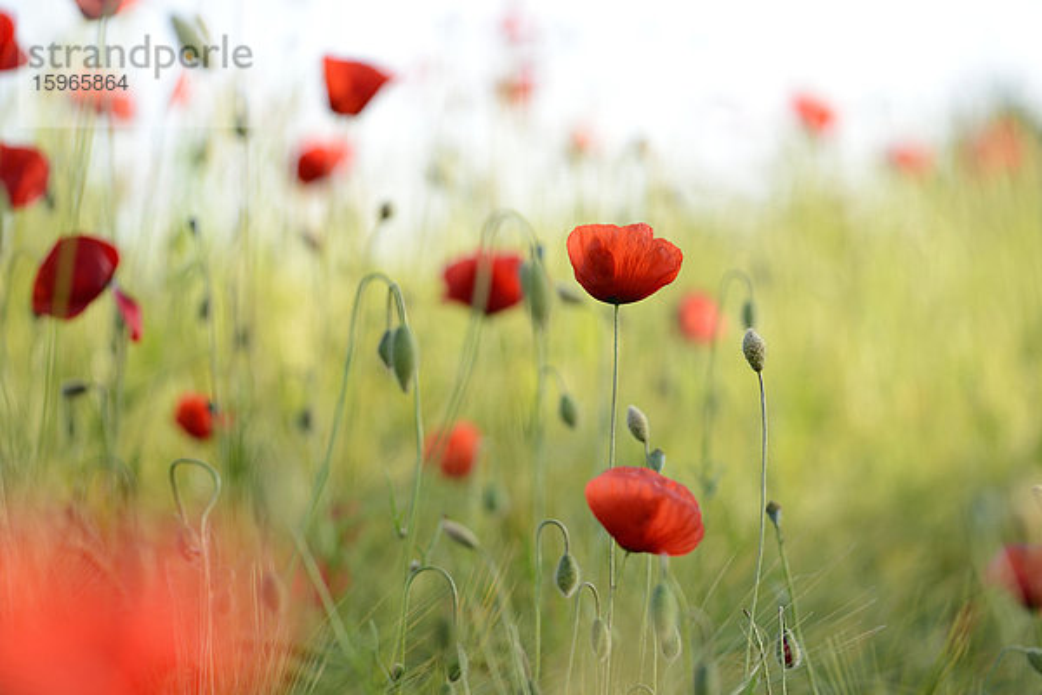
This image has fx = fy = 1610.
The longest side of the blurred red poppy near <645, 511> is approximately 53mm.
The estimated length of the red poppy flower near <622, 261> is 50mm.
